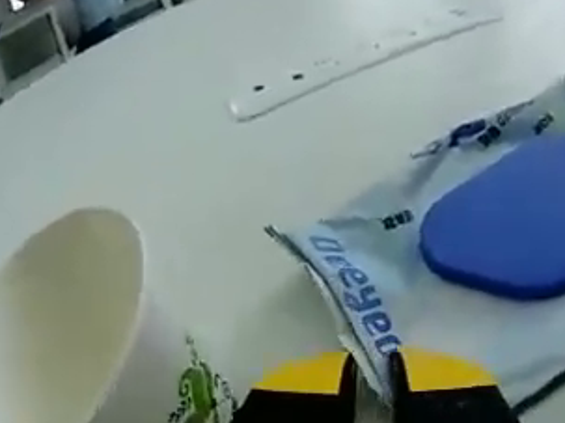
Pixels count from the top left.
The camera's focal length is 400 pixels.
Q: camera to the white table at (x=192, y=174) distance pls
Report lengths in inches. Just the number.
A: 10.1
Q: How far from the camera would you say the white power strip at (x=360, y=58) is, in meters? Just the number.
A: 0.312
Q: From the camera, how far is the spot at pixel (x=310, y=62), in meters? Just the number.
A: 0.330
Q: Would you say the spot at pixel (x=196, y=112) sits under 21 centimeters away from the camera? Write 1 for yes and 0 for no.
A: 0
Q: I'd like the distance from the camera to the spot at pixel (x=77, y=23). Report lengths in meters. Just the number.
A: 1.879
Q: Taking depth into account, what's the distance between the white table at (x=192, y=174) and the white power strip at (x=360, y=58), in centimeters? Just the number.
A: 17.2
